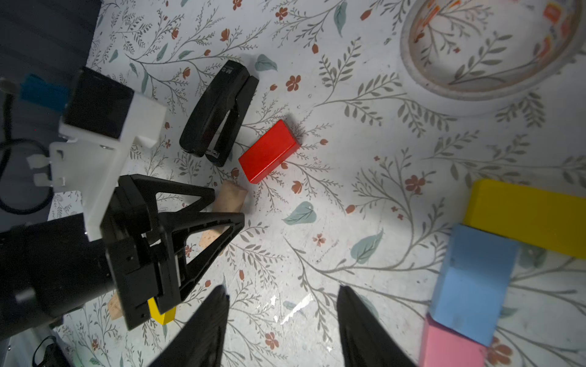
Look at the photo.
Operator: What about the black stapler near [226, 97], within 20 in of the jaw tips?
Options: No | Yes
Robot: Yes
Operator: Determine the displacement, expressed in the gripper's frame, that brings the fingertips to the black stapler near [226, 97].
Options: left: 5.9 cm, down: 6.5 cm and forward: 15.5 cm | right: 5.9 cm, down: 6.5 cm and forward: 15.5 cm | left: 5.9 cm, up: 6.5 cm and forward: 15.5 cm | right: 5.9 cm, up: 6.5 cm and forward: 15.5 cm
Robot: left: 5.9 cm, up: 6.5 cm and forward: 15.5 cm
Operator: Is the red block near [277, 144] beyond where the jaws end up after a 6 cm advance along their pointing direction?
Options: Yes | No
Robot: Yes
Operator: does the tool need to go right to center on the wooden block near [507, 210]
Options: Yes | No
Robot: Yes
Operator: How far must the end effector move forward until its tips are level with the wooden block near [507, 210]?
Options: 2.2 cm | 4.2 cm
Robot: 4.2 cm
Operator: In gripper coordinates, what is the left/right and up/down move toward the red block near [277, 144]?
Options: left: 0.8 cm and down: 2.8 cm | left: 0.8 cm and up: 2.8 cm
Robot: left: 0.8 cm and up: 2.8 cm
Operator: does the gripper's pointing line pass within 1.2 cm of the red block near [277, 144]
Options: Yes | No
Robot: No
